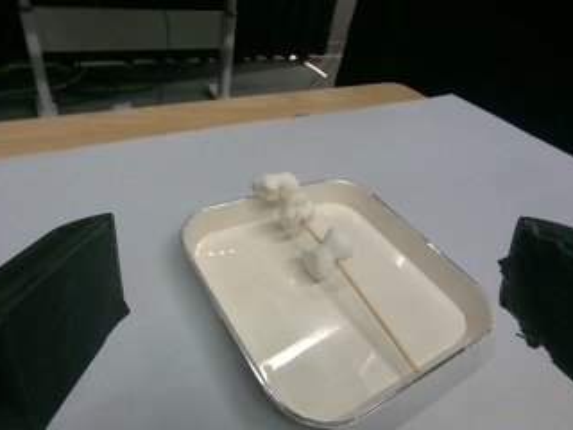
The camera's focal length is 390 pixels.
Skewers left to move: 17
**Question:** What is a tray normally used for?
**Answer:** A tray is used for holding or carrying things.

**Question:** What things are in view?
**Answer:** In view are a shallow tray, a wooden skewer, white lumpy pieces, a pale tabletop and two dark gripper fingers.

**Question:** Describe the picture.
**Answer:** A wooden skewer with white, lumpy pieces on it rests across a shallow cream tray on a white surface, between two dark gripper fingers.

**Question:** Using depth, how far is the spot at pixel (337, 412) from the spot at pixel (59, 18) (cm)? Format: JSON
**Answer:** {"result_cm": 162.4}

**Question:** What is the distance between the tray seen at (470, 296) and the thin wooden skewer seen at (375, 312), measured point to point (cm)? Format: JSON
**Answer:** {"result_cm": 6.6}

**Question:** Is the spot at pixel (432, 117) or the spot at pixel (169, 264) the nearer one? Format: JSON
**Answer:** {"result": "spot at pixel (169, 264)"}

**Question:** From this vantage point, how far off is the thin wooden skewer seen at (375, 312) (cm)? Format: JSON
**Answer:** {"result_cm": 21.7}

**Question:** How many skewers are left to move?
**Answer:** There are 17 skewers left to move.

